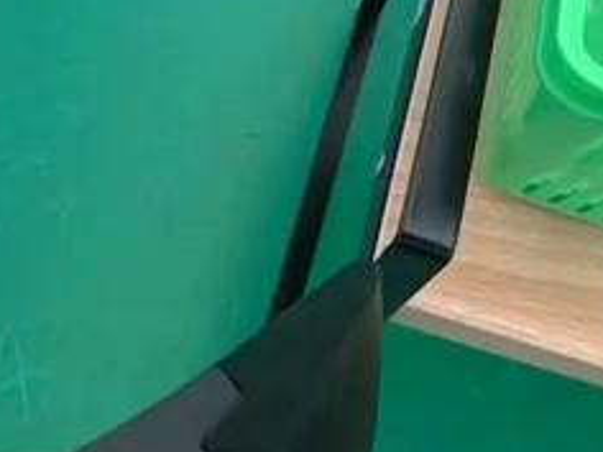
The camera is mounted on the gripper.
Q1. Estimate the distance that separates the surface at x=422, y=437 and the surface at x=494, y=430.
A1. Measured point to point, the surface at x=422, y=437 and the surface at x=494, y=430 are 30 millimeters apart.

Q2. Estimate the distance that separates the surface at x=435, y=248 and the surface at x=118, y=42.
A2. Measured point to point, the surface at x=435, y=248 and the surface at x=118, y=42 are 241 millimeters apart.

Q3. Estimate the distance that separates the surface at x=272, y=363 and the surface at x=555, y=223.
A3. Measured point to point, the surface at x=272, y=363 and the surface at x=555, y=223 are 126 millimeters apart.

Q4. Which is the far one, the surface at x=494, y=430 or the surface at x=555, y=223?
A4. From the camera's viewpoint, the farther of the surface at x=494, y=430 and the surface at x=555, y=223 is the surface at x=494, y=430.

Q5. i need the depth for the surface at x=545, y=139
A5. The distance from the camera to the surface at x=545, y=139 is 149 millimeters.

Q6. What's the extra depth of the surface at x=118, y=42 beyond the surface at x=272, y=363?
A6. Along the viewing axis, the surface at x=118, y=42 lies beyond the surface at x=272, y=363 by 272 millimeters.

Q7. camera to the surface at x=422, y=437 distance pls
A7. The distance between the lens and the surface at x=422, y=437 is 312 millimeters.

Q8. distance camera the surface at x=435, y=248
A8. The z-distance from the camera to the surface at x=435, y=248 is 142 millimeters.

